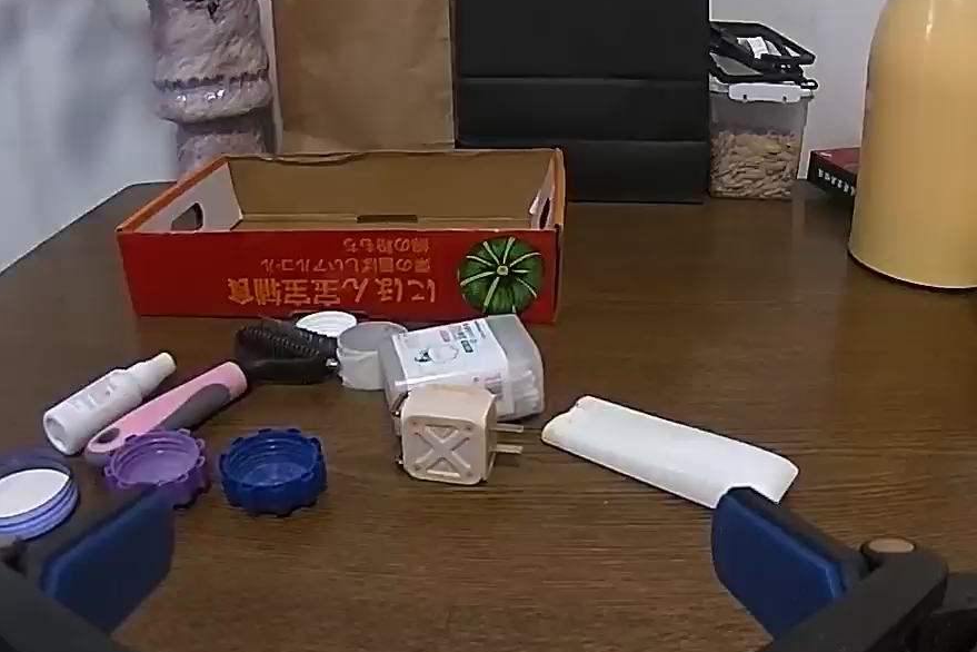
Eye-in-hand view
**Question:** If the blue cap at 275,468 slides right in the image, does the sideways gap between it and the blue-rimmed lid get smaller?
**Answer:** no

**Question:** If I poke the left side of the blue-rimmed lid, as seen in the image, does it move closer to the blue cap at 275,468?
**Answer:** yes

